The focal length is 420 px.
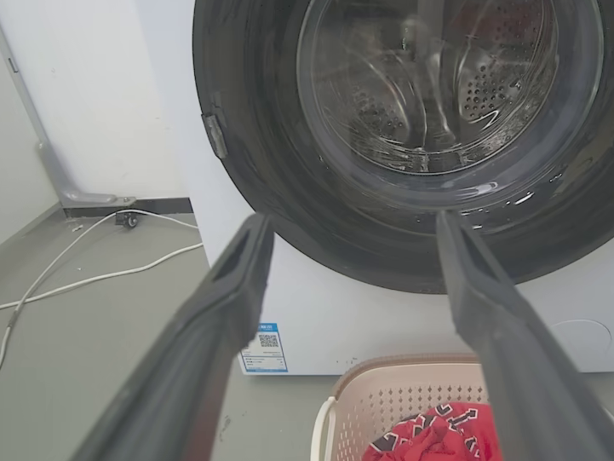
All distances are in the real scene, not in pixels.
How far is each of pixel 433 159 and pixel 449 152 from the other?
21 millimetres

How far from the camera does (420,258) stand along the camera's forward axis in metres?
0.48

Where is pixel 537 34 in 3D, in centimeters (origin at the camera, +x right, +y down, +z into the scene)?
(23.2, -19.9, 38.3)

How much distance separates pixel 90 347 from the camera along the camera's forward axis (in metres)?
0.88

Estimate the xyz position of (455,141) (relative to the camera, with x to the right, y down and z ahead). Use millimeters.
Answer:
(176, -106, 476)

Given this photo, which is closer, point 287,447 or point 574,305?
point 574,305

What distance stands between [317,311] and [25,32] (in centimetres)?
104.3

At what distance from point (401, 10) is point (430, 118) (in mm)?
124

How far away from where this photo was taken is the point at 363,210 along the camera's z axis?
0.48 meters

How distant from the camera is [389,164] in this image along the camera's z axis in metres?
0.50

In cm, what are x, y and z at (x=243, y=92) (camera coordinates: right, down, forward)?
(-6.4, -13.8, 41.9)

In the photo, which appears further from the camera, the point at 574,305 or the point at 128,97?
the point at 128,97

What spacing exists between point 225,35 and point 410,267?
31.7 cm

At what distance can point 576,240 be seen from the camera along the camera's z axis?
16.71 inches

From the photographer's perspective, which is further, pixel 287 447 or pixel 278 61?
pixel 287 447

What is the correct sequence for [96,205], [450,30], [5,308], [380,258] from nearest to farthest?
[450,30] → [380,258] → [5,308] → [96,205]

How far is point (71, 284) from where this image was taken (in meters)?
1.07

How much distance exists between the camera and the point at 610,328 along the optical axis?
1.782 ft

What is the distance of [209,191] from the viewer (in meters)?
0.52

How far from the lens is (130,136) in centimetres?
118.4

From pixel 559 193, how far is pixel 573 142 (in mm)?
56

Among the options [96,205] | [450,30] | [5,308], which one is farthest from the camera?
[96,205]

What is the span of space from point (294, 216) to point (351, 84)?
16.2 centimetres
